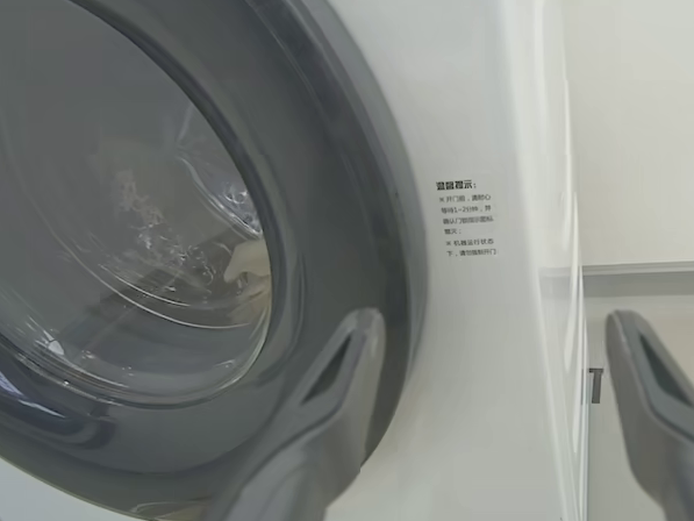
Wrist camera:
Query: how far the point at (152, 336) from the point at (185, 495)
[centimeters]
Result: Approximately 12.8 cm.
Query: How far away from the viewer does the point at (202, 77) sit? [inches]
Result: Depth: 12.0 in.
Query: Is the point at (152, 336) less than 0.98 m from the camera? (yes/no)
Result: Yes.
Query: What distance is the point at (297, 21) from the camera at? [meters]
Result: 0.279 m or so.
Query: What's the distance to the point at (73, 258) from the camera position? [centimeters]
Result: The depth is 50.3 cm.
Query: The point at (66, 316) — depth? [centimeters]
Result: About 50.6 cm from the camera.
